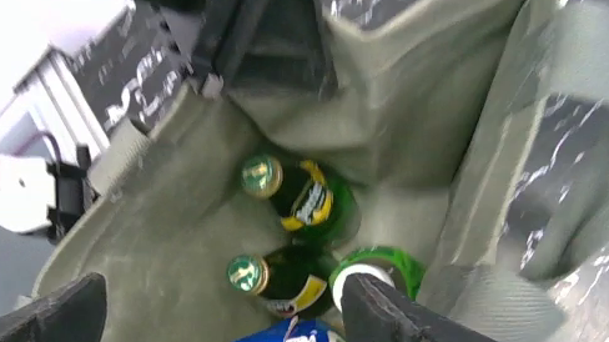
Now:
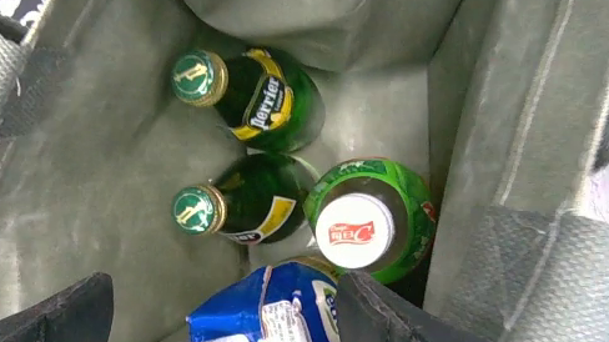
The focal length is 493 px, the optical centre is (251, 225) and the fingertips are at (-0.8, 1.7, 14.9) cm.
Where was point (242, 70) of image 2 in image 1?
[294, 174]
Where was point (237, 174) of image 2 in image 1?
[281, 255]
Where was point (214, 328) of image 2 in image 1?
out of view
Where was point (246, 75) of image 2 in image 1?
[297, 178]
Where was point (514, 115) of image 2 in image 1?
[468, 211]
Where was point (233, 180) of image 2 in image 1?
[277, 258]
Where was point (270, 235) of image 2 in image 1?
[302, 310]
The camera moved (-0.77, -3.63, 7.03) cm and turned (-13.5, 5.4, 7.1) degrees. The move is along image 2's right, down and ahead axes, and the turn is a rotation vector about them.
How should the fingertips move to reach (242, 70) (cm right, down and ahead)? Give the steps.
Match in image 1: (294, 174)
Lens distortion: small
Without the rotation = (294, 174) rotated by (13.5, -5.4, -7.1) degrees = (234, 50)
Shift in y = 50 - 70 = -20 px
Pixels from centre = 50 - 225 = -175 px
Depth = (focal length * move down - pixels from centre * move ahead) / shift = (493 * (-3.63) - (-175) * 7.03) / (-20) = (-1789.59 - (-1230.25)) / (-20) = -559.34 / (-20) = 28.0 cm
Right of the camera = (x - centre x) * depth / focal length = (242 - 251) * 28.0 / 493 = -0.5 cm
Down from the camera = (y - centre y) * depth / focal length = (70 - 225) * 28.0 / 493 = -8.8 cm
Offset = (right, down, depth) - fingertips = (-0.5, -8.8, 28.0) - (-0.8, 1.7, 14.9) = (0.3, -10.5, 13.1) cm
Between the fingers? no
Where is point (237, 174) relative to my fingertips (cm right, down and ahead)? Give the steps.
Match in image 1: (281, 255)
Lens distortion: small
Without the rotation = (281, 255) rotated by (13.5, -5.4, -7.1) degrees = (231, 137)
Shift in y = 137 - 174 = -37 px
Pixels from centre = 137 - 225 = -88 px
Depth = (focal length * move down - pixels from centre * move ahead) / shift = (493 * (-3.63) - (-88) * 7.03) / (-37) = (-1789.59 - (-618.64)) / (-37) = -1170.95 / (-37) = 31.6 cm
Right of the camera = (x - centre x) * depth / focal length = (237 - 251) * 31.6 / 493 = -0.9 cm
Down from the camera = (y - centre y) * depth / focal length = (174 - 225) * 31.6 / 493 = -3.3 cm
Offset = (right, down, depth) - fingertips = (-0.9, -3.3, 31.6) - (-0.8, 1.7, 14.9) = (-0.1, -5.0, 16.7) cm
Between the fingers? no
